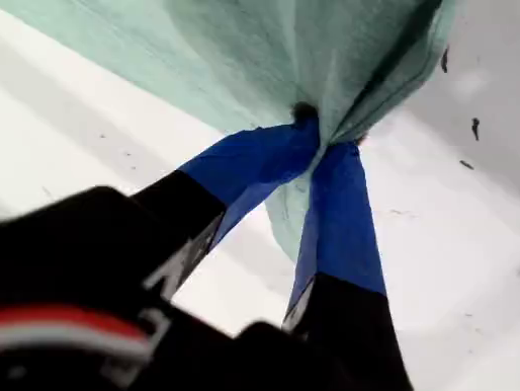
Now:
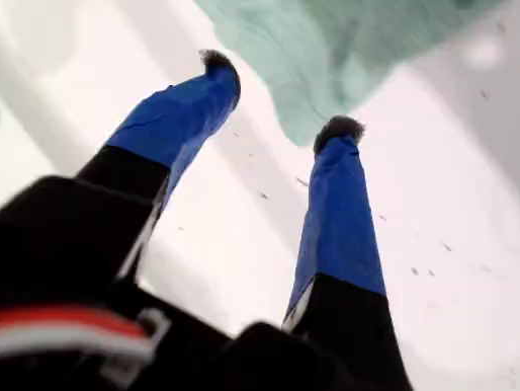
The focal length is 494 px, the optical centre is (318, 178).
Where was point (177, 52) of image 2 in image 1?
[27, 73]
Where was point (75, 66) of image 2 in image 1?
out of view
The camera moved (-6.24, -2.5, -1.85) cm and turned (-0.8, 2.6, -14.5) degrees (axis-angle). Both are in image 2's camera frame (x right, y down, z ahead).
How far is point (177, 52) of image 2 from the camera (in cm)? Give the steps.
Same point in image 1: (27, 73)
Lens distortion: small
With the camera's turn undone = (27, 73) rotated by (0.8, -2.6, 14.5) degrees = (33, -12)
Parallax in x = 33 - 177 = -144 px
Pixels from centre = 33 - 318 = -285 px
Depth = (focal length * move right - pixels from centre * move ahead) / parallax = (494 * (-6.24) - (-285) * (-1.85)) / (-144) = (-3082.56 - 527.25) / (-144) = -3609.81 / (-144) = 25.1 cm
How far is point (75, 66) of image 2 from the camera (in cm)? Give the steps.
Same point in image 1: out of view, so can't triangulate
Estimated depth ~ 29.5 cm
